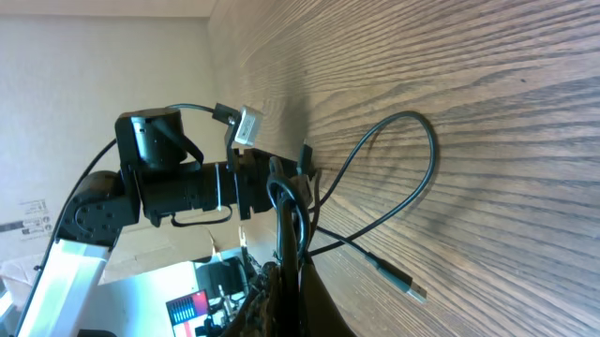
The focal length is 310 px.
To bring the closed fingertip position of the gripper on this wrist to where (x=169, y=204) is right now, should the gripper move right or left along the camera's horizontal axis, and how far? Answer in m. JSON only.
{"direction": "left", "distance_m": 0.149}

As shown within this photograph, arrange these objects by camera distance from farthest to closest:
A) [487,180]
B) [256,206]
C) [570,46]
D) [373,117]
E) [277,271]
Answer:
[256,206], [373,117], [487,180], [570,46], [277,271]

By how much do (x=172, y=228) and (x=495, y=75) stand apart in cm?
102.3

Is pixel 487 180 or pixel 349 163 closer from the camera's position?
pixel 487 180

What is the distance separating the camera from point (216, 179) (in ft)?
1.18

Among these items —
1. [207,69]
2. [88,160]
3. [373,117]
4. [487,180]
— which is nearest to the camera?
[487,180]

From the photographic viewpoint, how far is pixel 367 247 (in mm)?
323

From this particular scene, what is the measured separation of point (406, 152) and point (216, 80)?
0.85 m

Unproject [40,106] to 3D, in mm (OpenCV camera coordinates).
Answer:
(-686, -162, 805)

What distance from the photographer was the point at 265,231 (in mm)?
754

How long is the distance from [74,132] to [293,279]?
3.237 ft

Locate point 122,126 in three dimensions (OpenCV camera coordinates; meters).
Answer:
(-0.185, -0.042, 0.319)

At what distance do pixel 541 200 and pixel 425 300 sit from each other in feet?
0.43

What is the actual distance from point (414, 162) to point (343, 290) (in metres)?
0.24

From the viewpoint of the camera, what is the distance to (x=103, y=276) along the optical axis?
36.02 inches

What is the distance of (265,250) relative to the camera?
797 millimetres

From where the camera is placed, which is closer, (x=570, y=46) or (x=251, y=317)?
(x=251, y=317)

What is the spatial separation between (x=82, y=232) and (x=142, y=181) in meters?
0.08

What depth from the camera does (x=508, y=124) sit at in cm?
16.3

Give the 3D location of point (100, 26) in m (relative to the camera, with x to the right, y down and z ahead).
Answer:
(-0.559, -0.399, 0.856)

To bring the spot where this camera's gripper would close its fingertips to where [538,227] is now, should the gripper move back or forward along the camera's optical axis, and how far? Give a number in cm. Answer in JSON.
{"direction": "forward", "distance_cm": 6.4}

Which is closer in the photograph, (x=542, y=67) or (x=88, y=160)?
(x=542, y=67)

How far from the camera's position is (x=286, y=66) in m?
0.43

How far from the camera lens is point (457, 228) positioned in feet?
0.68

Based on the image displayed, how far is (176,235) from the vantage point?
1.01 meters

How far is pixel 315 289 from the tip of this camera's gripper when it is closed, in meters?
0.02

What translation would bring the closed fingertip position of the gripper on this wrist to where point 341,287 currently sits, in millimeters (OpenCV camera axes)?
(59, 127, 310)
